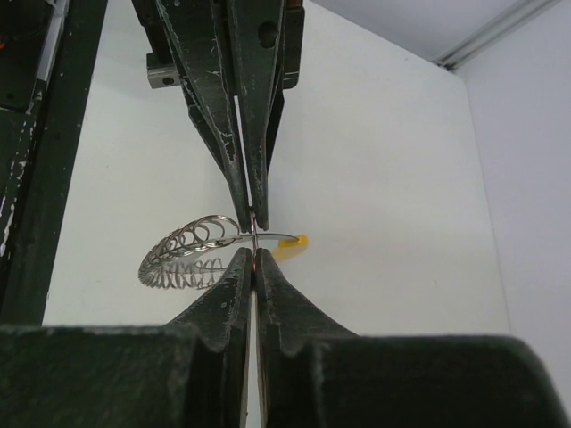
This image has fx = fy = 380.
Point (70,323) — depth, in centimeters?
32.8 centimeters
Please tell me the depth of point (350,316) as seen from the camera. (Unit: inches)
19.7 inches
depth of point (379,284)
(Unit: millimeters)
542 millimeters
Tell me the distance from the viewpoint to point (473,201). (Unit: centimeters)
72.5 centimeters
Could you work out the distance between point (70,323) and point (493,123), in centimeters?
79.1 centimeters
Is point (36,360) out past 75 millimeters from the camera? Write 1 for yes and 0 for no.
0
